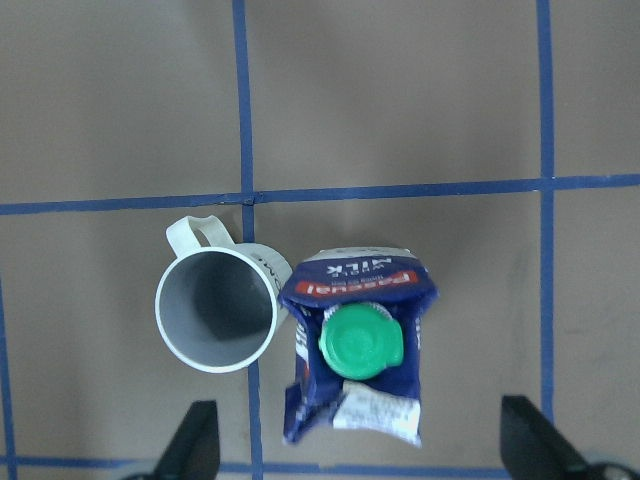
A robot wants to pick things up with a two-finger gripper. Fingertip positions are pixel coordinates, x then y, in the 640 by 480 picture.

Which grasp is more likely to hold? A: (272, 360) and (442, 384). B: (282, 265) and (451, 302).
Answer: A

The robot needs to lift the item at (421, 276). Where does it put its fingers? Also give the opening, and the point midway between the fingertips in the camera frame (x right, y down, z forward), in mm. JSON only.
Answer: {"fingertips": [[275, 350], [439, 355]], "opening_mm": 83, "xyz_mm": [17, 57, 235]}

